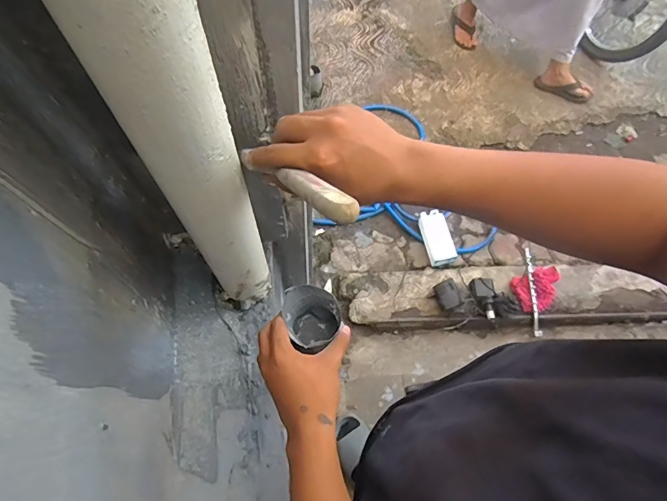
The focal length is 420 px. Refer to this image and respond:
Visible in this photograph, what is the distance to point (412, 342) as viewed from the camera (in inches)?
58.27

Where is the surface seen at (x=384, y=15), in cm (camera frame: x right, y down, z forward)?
(26.1, -119.2, 212.2)

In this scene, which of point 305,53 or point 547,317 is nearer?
point 305,53

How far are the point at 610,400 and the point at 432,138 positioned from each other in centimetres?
169.2

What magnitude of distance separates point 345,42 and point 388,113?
482 millimetres

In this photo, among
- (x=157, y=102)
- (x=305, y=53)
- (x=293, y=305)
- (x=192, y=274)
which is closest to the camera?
(x=157, y=102)

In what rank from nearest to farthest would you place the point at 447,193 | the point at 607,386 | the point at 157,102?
the point at 157,102, the point at 607,386, the point at 447,193

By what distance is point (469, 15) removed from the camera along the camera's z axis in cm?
203.1

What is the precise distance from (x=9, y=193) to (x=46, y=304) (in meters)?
0.083

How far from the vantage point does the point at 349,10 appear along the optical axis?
6.985 feet

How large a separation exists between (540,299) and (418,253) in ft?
1.506

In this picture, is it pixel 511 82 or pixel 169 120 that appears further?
pixel 511 82

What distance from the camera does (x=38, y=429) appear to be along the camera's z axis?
289 mm

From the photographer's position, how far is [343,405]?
139.3cm

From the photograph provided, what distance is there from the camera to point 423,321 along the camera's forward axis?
1490 mm

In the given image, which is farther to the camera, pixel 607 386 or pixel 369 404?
pixel 369 404

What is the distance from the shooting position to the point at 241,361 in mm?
637

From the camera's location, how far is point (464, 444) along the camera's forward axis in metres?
0.386

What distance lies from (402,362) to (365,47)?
4.917 feet

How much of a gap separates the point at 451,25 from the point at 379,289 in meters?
1.453

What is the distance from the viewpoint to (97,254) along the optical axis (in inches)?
15.82

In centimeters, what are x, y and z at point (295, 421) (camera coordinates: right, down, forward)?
(-3.9, 17.8, 43.7)

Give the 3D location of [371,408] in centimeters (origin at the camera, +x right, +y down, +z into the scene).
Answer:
(12.9, 53.5, 142.4)
